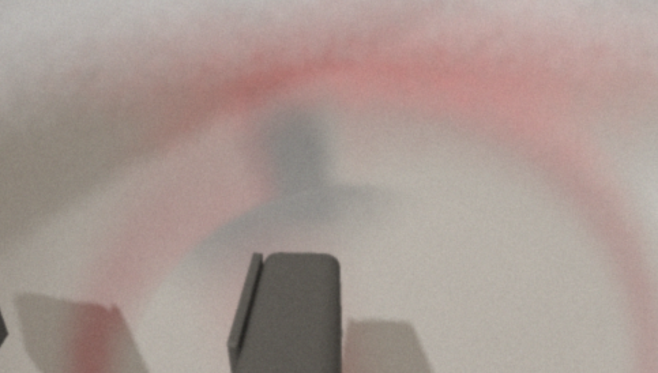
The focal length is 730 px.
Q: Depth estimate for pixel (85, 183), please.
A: Approximately 0.111m
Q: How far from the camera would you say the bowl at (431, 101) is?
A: Approximately 0.110m
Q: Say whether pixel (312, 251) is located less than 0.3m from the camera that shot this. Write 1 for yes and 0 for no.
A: 1
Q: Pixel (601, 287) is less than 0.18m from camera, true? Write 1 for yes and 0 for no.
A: 1
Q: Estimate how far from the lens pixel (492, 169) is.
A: Approximately 0.116m
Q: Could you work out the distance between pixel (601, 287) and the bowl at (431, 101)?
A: Approximately 0.045m
